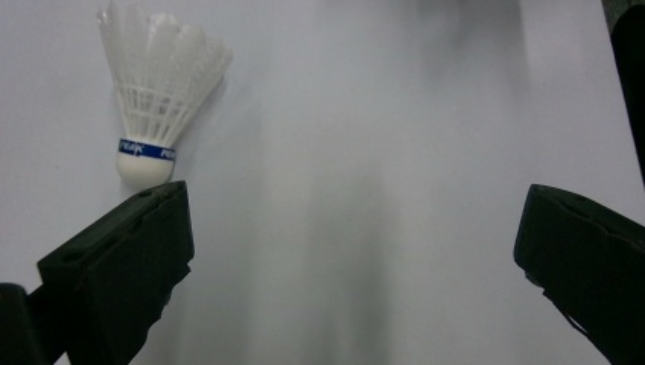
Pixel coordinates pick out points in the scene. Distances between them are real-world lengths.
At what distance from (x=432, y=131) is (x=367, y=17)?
8.5cm

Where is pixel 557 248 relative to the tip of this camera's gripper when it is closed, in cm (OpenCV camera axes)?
(4.5, 0.8, -3.8)

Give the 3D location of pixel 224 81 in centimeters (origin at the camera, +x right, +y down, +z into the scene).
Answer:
(-5.8, -6.0, 19.4)

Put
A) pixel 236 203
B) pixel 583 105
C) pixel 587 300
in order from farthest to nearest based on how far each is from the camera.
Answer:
pixel 583 105, pixel 236 203, pixel 587 300

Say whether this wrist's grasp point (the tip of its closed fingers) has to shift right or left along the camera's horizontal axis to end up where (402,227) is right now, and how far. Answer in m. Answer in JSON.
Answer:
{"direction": "right", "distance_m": 0.032}

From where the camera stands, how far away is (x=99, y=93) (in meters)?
0.191

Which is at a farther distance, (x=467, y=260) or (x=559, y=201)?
(x=467, y=260)

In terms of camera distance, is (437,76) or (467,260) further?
(437,76)

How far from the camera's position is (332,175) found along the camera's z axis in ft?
0.589

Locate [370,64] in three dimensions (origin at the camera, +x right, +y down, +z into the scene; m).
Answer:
(0.029, -0.071, 0.199)

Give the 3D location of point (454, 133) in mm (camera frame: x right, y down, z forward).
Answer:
(75, -28, 188)

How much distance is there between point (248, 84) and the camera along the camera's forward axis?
19.4cm

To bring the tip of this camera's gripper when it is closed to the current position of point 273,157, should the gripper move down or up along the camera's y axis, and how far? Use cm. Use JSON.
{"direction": "up", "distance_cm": 2.1}

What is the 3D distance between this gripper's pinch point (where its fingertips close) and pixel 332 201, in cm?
6.2

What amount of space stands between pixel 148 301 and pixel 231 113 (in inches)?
5.30

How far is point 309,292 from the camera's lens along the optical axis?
0.163 metres

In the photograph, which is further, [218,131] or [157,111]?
[218,131]

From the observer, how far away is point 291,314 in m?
0.160

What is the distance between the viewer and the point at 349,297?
0.163m

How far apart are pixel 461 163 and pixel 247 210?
0.120 meters

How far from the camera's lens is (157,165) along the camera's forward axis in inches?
6.25

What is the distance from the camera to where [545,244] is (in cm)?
7.9

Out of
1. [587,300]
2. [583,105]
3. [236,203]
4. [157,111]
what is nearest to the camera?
[587,300]

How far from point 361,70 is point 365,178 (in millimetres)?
67

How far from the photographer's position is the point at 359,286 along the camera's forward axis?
0.538 ft

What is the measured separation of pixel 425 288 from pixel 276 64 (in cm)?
15.0

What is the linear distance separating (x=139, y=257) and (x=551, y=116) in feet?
0.718
